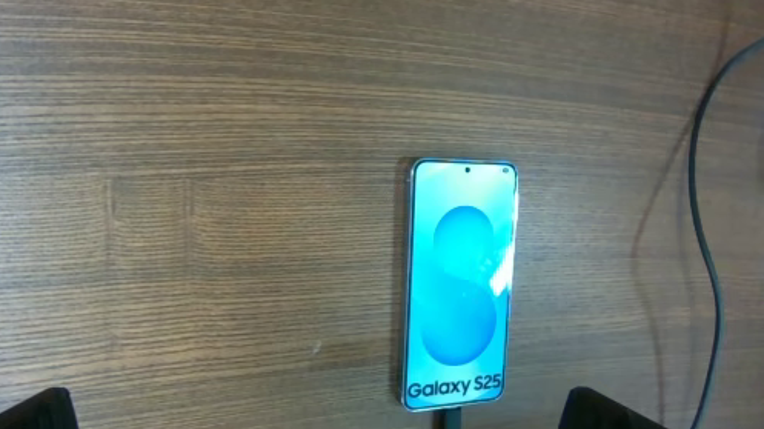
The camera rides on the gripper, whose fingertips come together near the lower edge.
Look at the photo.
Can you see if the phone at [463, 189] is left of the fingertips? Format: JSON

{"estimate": false}

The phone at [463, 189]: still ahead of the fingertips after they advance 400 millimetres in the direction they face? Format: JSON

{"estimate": false}

